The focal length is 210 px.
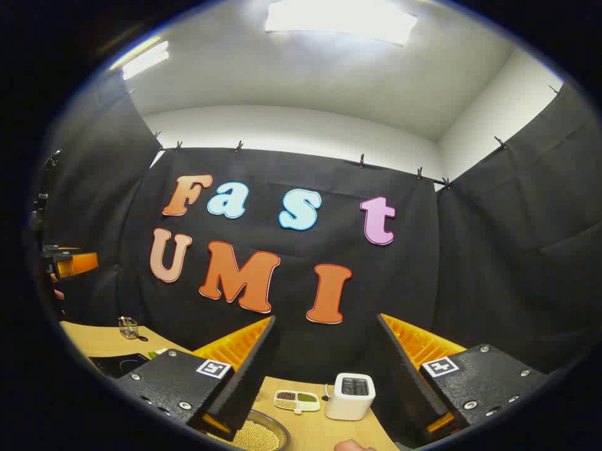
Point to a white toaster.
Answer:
[350, 395]

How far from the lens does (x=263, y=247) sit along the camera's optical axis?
0.89 meters

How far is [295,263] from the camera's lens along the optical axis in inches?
33.59

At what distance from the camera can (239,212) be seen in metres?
0.96

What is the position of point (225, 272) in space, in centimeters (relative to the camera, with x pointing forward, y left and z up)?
(85.4, 33.9, -22.5)

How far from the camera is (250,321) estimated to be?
0.79 m

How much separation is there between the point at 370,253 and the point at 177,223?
3.223ft

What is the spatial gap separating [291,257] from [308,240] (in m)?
0.12

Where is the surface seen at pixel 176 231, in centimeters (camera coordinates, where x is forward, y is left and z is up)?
(94.2, 65.4, -1.7)

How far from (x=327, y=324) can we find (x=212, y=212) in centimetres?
79.7

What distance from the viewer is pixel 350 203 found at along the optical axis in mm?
957

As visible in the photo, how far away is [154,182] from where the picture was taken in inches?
42.71

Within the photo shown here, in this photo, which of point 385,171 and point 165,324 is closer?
point 165,324

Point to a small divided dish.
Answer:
(297,401)

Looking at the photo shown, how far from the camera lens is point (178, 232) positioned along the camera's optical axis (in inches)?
37.01

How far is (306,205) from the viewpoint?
0.95 metres

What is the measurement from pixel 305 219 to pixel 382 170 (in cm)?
54.5
